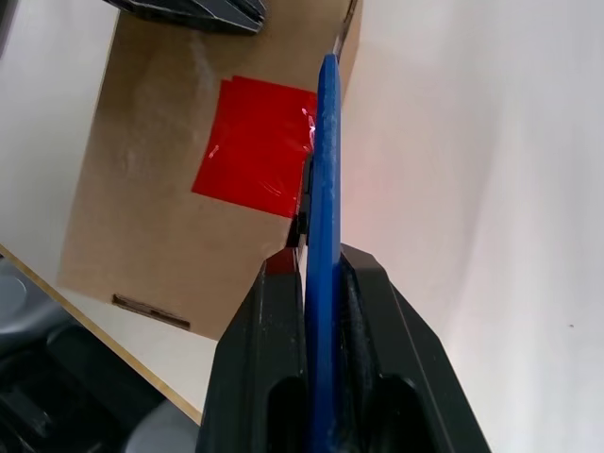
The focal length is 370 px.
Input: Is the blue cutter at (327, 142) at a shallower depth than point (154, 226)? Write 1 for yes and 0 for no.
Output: 1
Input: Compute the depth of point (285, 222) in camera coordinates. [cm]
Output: 12.0
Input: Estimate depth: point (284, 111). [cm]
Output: 12.3
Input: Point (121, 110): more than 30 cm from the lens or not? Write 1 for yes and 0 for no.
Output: 0
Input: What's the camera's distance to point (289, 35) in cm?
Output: 12.5
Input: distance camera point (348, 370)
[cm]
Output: 6.5
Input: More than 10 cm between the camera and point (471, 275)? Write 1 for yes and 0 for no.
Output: 1
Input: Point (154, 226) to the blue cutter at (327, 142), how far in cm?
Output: 6.7
